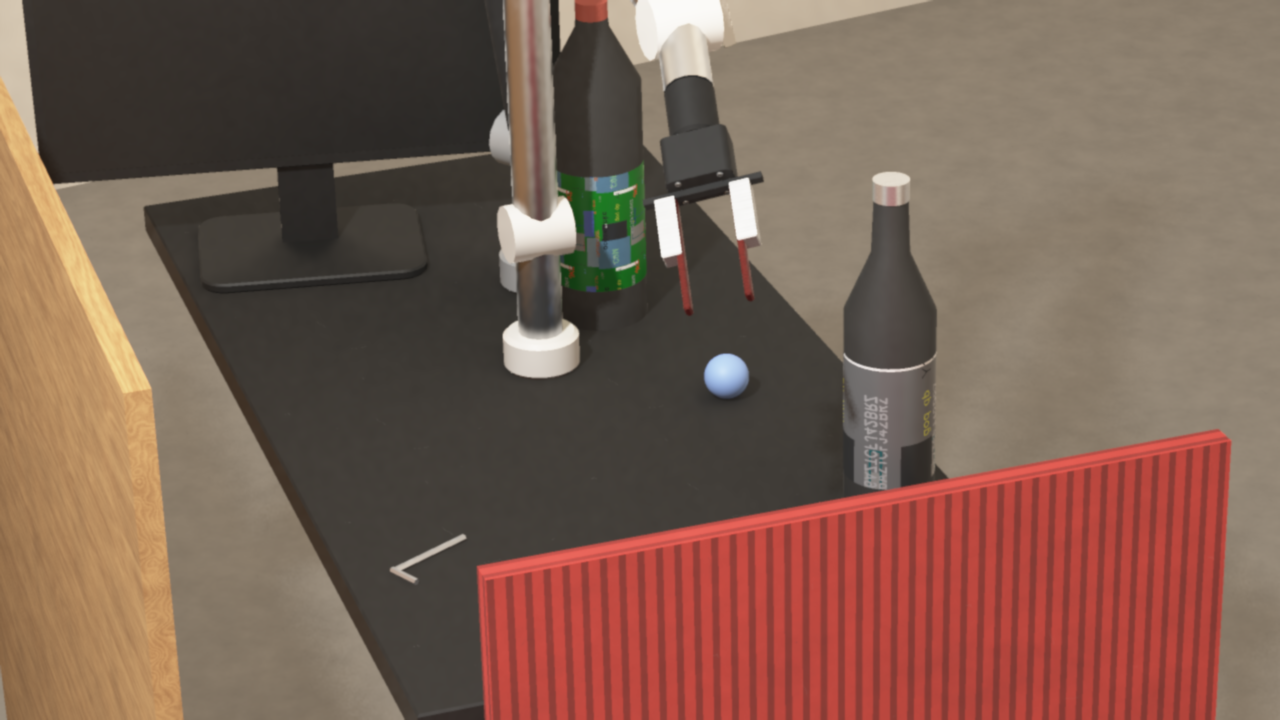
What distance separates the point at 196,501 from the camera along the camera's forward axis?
4907 millimetres

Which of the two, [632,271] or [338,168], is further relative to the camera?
[338,168]

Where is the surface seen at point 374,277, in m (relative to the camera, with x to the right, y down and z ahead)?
(-0.257, -0.080, 3.302)

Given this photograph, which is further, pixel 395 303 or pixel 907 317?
pixel 395 303

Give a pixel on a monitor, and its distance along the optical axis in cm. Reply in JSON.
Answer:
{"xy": [268, 113], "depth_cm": 330.0}

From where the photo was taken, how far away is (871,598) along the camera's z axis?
236.3 cm

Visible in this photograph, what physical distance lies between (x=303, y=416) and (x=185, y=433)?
2089 millimetres

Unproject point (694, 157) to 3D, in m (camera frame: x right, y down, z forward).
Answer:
(0.043, -0.159, 2.688)

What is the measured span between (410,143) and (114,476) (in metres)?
0.894

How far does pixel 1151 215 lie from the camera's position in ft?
18.842

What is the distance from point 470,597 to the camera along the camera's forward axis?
2749 mm

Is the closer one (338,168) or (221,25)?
(221,25)

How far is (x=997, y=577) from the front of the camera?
2.391m

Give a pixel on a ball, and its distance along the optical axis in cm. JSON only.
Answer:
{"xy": [726, 376], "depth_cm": 303.5}

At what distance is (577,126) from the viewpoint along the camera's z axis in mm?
3107

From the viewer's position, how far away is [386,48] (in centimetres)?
328.8

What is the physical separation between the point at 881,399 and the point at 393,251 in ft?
2.398

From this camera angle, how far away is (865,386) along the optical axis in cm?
277.7

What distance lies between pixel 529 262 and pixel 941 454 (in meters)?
2.002
